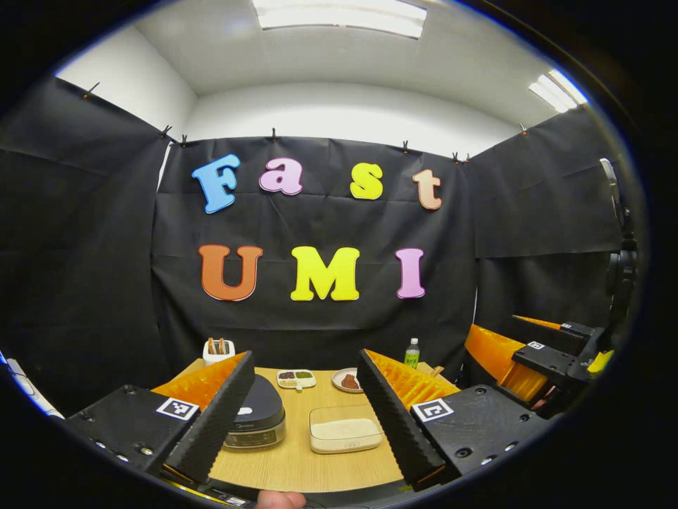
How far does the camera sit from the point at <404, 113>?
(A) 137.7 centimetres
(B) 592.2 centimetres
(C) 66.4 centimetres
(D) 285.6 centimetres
(A) 137.7 centimetres
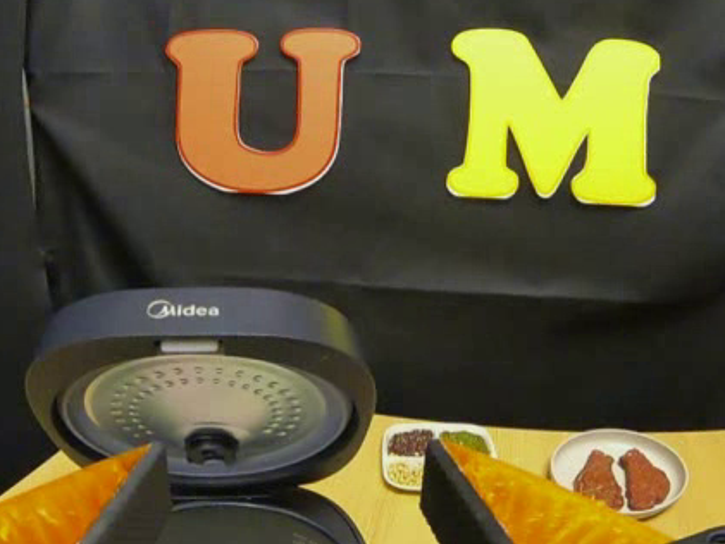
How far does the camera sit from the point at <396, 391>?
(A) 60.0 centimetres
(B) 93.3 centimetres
(B) 93.3 centimetres
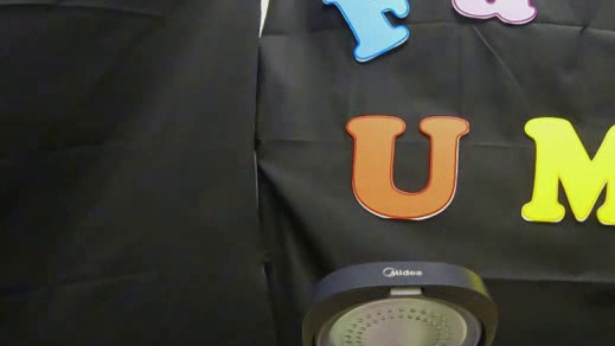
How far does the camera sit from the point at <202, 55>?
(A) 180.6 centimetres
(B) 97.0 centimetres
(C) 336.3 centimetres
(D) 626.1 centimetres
(B) 97.0 centimetres
